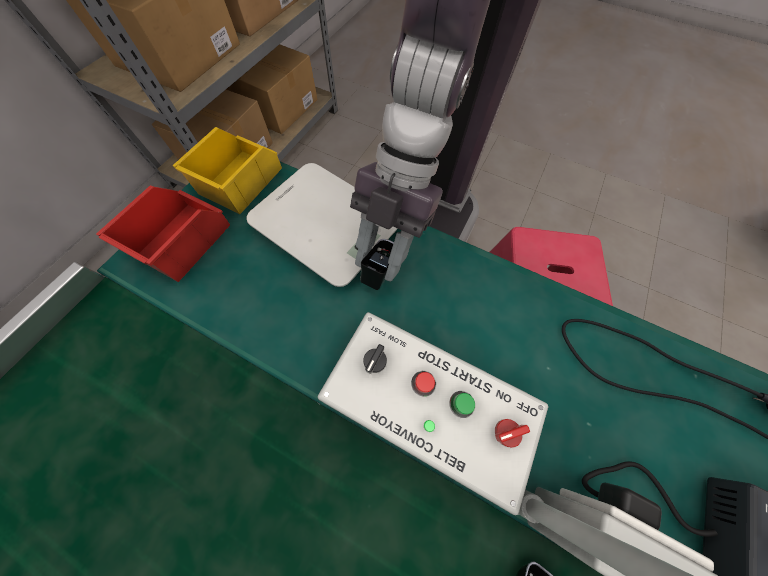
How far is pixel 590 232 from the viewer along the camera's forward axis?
143.7 cm

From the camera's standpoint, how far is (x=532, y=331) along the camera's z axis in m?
0.451

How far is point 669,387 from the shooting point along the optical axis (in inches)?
16.56

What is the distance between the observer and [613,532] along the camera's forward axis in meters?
0.250

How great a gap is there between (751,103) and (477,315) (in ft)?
9.238

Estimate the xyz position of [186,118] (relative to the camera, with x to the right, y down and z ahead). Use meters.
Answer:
(-0.660, -0.566, 1.000)

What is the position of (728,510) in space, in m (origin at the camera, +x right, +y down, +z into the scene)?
(0.386, 0.250, 0.336)

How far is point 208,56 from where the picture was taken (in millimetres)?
1034

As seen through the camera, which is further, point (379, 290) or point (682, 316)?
point (682, 316)

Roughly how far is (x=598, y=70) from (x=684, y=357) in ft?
7.783

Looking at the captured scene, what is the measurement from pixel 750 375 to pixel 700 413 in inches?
4.24

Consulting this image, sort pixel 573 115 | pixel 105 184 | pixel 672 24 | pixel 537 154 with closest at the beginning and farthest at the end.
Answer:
pixel 105 184
pixel 537 154
pixel 573 115
pixel 672 24

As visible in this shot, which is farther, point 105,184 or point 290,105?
point 290,105

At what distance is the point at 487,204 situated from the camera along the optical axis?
58.86 inches

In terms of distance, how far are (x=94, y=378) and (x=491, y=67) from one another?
3.199 feet

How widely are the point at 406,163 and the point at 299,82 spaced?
60.05 inches

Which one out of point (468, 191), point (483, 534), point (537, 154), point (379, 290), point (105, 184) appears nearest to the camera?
point (483, 534)

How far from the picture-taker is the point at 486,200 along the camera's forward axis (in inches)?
59.27

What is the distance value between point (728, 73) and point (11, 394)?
3558 mm

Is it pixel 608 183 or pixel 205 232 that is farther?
pixel 608 183

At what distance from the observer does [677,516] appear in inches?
13.94

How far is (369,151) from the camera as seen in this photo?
1630 mm

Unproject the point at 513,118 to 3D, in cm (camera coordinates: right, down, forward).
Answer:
(76.1, -99.7, 176.1)
